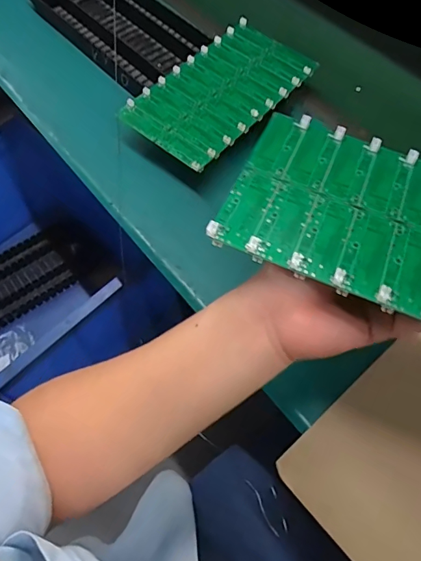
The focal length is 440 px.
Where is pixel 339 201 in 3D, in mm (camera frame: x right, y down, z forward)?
(88, -54, 302)

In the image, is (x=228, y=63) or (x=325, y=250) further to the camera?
(x=228, y=63)

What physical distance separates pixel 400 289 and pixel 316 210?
0.07 metres

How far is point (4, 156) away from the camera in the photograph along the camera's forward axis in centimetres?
82.2

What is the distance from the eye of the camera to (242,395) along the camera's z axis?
1.045 feet

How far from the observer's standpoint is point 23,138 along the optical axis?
798 millimetres

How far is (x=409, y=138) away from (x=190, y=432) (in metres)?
0.51

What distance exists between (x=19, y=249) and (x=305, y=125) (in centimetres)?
75.7

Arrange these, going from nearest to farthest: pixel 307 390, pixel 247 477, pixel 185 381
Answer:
pixel 185 381 < pixel 307 390 < pixel 247 477

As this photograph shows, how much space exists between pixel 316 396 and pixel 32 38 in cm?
72.1

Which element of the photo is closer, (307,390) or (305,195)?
(305,195)

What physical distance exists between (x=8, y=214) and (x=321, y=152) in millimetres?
778

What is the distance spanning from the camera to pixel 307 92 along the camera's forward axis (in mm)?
645

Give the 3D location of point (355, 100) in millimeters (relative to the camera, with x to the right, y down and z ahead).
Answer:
(209, -259, 634)

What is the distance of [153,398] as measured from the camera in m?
0.32

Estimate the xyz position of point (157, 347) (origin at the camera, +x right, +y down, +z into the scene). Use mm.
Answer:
(-40, 50, 332)

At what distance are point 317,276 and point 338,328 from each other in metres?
0.04

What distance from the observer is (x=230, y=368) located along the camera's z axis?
0.30 m

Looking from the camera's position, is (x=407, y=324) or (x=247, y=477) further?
(x=247, y=477)

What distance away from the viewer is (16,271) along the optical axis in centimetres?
91.1

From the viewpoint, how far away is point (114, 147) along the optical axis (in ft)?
2.01

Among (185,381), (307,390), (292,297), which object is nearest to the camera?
(292,297)

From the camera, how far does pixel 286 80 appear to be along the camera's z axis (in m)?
0.56
